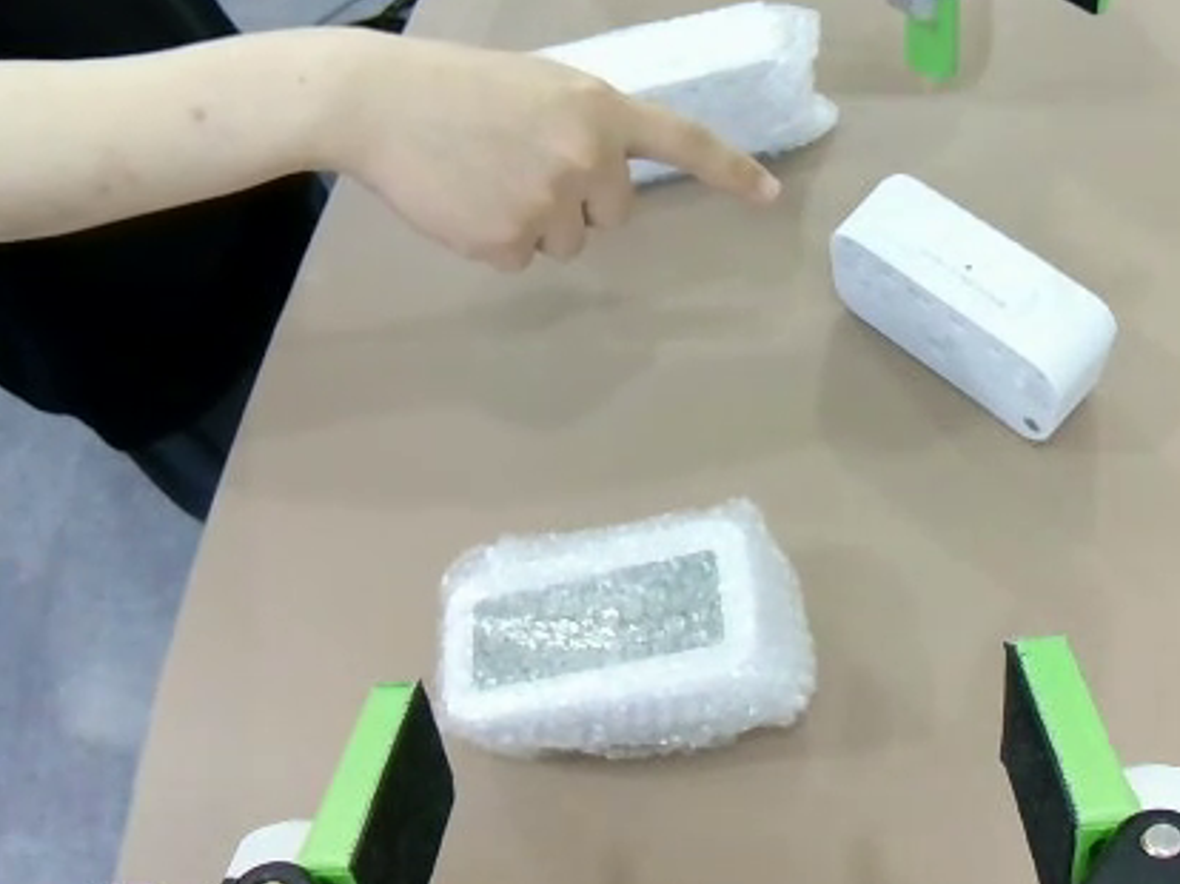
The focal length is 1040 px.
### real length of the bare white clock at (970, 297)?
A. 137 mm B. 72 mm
A

